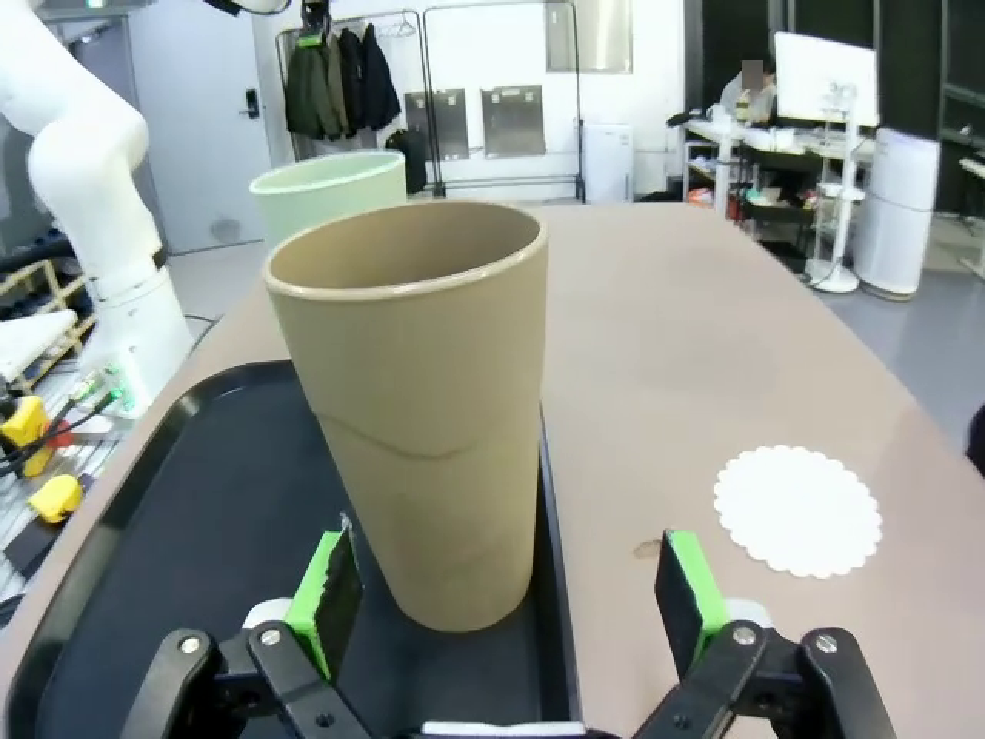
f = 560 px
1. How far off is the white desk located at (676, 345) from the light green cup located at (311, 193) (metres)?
0.285 m
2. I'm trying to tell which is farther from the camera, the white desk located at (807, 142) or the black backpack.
The black backpack
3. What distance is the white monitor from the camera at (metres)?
1.987 m
